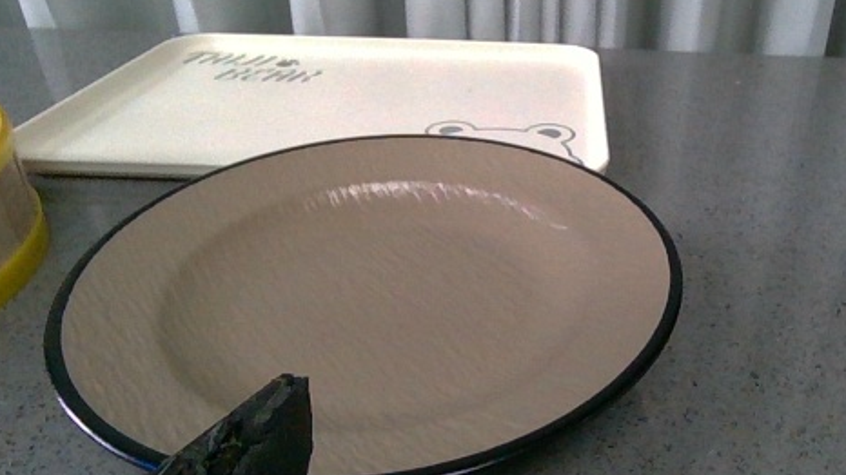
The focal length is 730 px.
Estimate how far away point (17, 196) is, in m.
0.343
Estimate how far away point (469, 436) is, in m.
0.205
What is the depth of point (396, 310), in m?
0.297
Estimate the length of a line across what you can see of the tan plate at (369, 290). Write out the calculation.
Actual size ≈ 20.8 cm
Edge pixels: (51, 313), (676, 313)
Apparent size = 676 - 51 = 625 px
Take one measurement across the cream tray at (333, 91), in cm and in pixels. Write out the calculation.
Actual size ≈ 39.1 cm
Edge pixels: (47, 109), (601, 99)
Apparent size = √((601 - 47)² + (109 - 99)²) = 554 px
